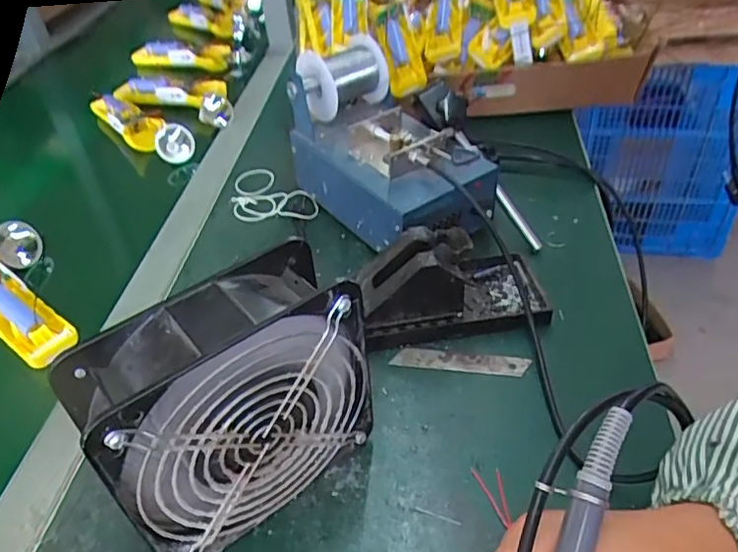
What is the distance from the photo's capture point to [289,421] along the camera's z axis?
1.047 feet

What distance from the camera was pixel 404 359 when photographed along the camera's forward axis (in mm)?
450

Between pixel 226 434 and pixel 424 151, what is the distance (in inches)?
12.66

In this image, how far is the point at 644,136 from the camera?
1.37 m

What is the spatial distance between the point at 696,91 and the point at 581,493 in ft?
4.26

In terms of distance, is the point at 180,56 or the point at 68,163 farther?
the point at 68,163

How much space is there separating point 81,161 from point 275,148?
0.69 m

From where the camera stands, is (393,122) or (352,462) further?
(393,122)

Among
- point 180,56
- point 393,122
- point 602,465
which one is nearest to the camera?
point 602,465

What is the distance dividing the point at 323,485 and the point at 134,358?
0.16 m

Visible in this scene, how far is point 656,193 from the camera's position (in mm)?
1577

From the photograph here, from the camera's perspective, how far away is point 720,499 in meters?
0.25

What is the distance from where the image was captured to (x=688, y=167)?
1.54 metres

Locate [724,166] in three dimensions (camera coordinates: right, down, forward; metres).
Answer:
(0.928, -0.286, 1.522)

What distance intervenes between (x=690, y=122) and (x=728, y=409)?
1338 millimetres

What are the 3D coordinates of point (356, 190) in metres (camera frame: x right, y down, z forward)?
(-0.011, -0.076, 0.517)

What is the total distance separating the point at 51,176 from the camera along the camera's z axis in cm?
121.3

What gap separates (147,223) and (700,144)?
1334 millimetres

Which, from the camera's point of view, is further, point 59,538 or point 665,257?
point 665,257

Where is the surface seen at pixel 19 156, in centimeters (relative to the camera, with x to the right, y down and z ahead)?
(-73.0, -24.9, 121.6)

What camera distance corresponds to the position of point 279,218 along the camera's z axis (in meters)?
0.59

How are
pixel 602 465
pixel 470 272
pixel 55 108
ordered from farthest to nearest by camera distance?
pixel 55 108 → pixel 470 272 → pixel 602 465

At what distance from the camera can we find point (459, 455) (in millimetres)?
387
